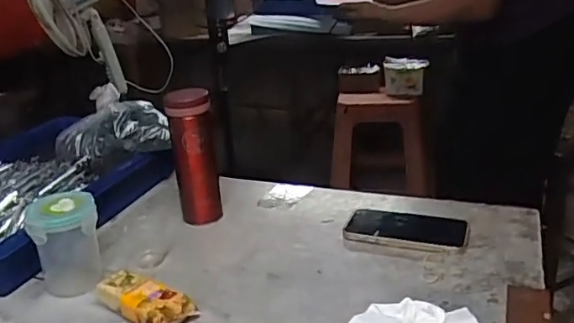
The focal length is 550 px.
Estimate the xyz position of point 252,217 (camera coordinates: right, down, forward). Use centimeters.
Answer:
(-5.0, 7.9, 78.4)

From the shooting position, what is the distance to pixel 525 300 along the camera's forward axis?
0.57 metres

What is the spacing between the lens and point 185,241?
73.3cm

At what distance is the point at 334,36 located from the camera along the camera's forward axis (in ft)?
5.99

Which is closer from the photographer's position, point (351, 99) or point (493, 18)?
point (493, 18)

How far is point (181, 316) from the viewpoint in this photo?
0.57m

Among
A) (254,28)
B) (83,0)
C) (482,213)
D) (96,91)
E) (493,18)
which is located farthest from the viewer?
(254,28)

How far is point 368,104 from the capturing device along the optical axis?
5.913 feet

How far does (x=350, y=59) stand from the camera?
72.89 inches

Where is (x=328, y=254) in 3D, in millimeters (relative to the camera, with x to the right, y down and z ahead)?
(49, 112, 681)

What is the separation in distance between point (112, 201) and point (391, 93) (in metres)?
1.16

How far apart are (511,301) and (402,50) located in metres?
1.27

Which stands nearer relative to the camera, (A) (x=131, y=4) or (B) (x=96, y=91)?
(B) (x=96, y=91)

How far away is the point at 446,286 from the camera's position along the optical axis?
60.5 cm

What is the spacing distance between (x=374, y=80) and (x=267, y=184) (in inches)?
39.65

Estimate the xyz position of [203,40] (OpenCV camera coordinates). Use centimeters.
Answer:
(-30.7, -44.5, 199.3)

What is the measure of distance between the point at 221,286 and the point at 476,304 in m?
0.27

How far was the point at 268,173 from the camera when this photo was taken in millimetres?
2728

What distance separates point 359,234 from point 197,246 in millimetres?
208

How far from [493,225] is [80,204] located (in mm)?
496

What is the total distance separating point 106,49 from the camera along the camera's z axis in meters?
1.94

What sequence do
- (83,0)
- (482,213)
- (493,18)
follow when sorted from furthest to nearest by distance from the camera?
(83,0) → (493,18) → (482,213)

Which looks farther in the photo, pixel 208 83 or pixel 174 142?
pixel 208 83
